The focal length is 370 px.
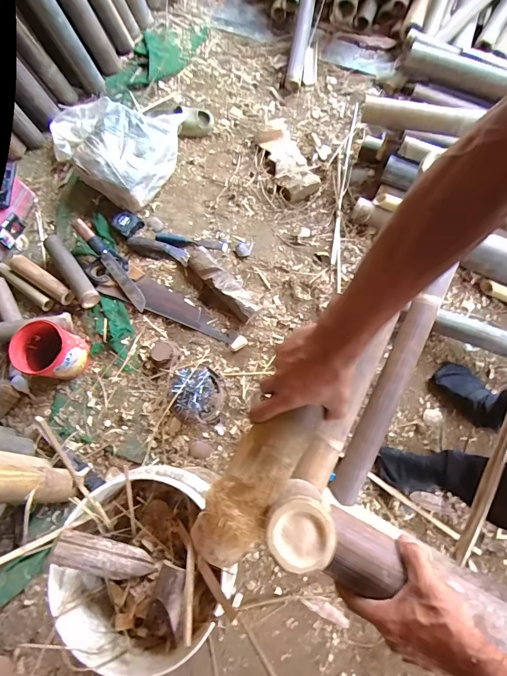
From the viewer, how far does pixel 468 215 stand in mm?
277

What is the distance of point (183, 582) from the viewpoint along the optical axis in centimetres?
61.2

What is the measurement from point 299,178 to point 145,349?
70.6 cm

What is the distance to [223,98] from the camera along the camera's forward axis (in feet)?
4.16

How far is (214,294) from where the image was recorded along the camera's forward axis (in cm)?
109.0

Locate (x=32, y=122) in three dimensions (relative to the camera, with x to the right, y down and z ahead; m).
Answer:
(-0.729, -0.711, 1.206)

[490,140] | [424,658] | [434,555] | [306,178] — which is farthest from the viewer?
[306,178]

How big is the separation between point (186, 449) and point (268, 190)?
82.7 cm

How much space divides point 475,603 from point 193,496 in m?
0.42

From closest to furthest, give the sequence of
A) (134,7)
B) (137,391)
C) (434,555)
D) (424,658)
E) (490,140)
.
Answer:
(490,140) < (424,658) < (434,555) < (137,391) < (134,7)

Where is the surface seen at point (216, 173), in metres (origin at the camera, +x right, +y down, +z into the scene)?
(-0.122, -0.545, 1.208)

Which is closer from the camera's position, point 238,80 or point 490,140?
point 490,140

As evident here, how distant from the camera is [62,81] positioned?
4.003 ft

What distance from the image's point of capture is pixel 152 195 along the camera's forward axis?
118.7cm

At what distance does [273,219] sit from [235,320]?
1.172 feet

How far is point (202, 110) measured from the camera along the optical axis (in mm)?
1245

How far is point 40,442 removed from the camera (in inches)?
39.36

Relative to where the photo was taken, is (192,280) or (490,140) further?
(192,280)

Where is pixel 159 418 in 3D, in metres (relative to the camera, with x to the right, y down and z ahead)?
(-0.261, 0.223, 1.013)

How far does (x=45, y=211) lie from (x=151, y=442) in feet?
2.73

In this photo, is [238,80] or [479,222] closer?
[479,222]

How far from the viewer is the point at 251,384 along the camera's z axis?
3.408 ft

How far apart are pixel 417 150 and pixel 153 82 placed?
0.92 m
